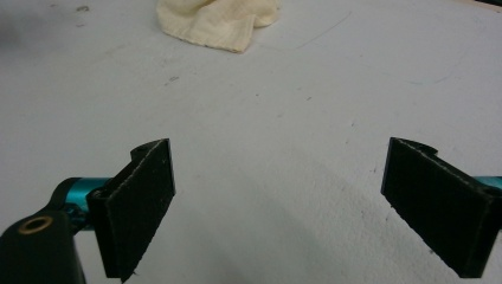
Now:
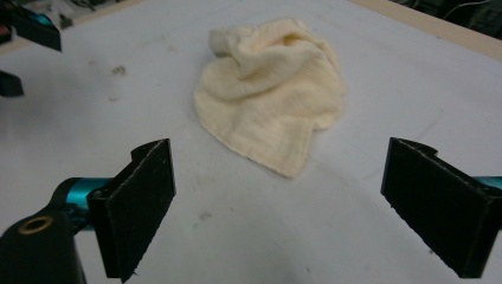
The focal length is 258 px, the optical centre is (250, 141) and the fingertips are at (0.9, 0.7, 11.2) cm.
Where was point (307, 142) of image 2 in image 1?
[250, 28]
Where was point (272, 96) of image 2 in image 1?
[222, 1]
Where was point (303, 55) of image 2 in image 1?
out of view
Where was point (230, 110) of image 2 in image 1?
[187, 20]
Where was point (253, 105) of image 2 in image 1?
[207, 8]
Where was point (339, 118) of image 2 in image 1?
[276, 20]
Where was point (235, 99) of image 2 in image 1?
[191, 10]
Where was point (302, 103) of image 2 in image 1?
[245, 7]
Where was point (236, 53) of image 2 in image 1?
out of view
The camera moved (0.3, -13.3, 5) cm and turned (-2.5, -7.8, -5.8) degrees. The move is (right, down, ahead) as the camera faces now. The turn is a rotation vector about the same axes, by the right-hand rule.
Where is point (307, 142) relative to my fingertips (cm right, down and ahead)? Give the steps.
In image 1: (250, 28)
Lens distortion: small
Without the rotation = (250, 28) rotated by (2.5, 7.8, 5.8) degrees = (298, 15)
Parallax in y = 15 − 142 = -127 px
Pixels from centre = 15 − 141 = -126 px
Depth = (focal length × move down − pixels from centre × move ahead) ÷ parallax = (258 × (-13.3) − (-126) × 5) ÷ (-127) = (-3431.4 − (-630)) ÷ (-127) = -2801.4 ÷ (-127) = 22.1 cm
Right of the camera = (x − centre x) × depth ÷ focal length = (307 − 250) × 22.1 ÷ 258 = 4.9 cm
Down from the camera = (y − centre y) × depth ÷ focal length = (142 − 141) × 22.1 ÷ 258 = 0.1 cm
Offset = (right, down, depth) − fingertips = (4.9, 0.1, 22.1) − (0.9, 0.7, 11.2) = (4.0, -0.6, 10.9) cm
Between the fingers? no
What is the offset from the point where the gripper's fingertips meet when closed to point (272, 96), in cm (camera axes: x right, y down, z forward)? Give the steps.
In image 1: (222, 1)
Lens distortion: small
Without the rotation = (222, 1) rotated by (2.5, 7.8, 5.8) degrees = (272, -14)
Parallax in y = -14 − 96 = -110 px
Pixels from centre = -14 − 141 = -155 px
Depth = (focal length × move down − pixels from centre × move ahead) ÷ parallax = (258 × (-13.3) − (-155) × 5) ÷ (-110) = (-3431.4 − (-775)) ÷ (-110) = -2656.4 ÷ (-110) = 24.1 cm
Right of the camera = (x − centre x) × depth ÷ focal length = (272 − 250) × 24.1 ÷ 258 = 2.1 cm
Down from the camera = (y − centre y) × depth ÷ focal length = (96 − 141) × 24.1 ÷ 258 = -4.2 cm
Offset = (right, down, depth) − fingertips = (2.1, -4.2, 24.1) − (0.9, 0.7, 11.2) = (1.2, -4.9, 12.9) cm
Between the fingers? no
